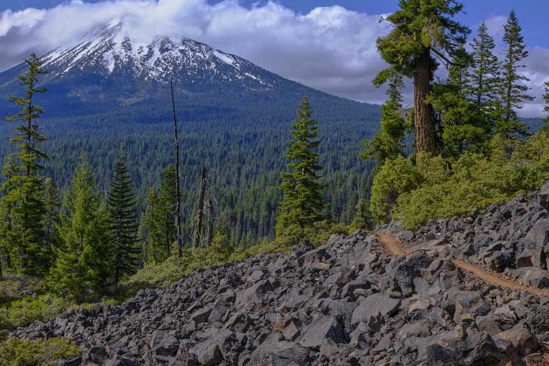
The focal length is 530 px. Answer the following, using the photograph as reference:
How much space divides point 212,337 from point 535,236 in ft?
21.3

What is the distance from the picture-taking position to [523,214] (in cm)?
1151

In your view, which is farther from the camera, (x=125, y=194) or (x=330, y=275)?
(x=125, y=194)

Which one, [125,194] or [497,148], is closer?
[497,148]

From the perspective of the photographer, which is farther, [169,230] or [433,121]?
[169,230]

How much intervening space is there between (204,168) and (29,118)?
1095 centimetres

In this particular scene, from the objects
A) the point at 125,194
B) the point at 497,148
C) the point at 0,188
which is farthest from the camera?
the point at 125,194

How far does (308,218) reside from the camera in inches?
1261

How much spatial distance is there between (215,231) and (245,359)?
51.7 m

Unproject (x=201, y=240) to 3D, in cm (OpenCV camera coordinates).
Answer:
(-535, 428, 3849)

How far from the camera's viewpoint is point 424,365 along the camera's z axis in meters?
6.31

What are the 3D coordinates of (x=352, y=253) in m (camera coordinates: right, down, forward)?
(1.99, 1.81, 13.56)

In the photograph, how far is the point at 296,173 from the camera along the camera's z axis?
108ft

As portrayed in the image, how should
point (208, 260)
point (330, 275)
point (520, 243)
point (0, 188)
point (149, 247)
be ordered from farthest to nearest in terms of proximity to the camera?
point (149, 247), point (0, 188), point (208, 260), point (330, 275), point (520, 243)

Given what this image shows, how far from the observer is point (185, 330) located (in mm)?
12193

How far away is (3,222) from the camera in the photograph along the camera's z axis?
40.6 meters

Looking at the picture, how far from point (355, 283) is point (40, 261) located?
33397 mm

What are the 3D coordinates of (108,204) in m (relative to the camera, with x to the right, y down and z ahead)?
(-15.74, 2.05, 49.57)

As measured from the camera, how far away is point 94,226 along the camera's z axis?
996 inches

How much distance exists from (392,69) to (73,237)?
637 inches

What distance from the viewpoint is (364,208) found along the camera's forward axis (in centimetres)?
5752

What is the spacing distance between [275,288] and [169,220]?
4344cm

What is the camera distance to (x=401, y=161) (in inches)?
713
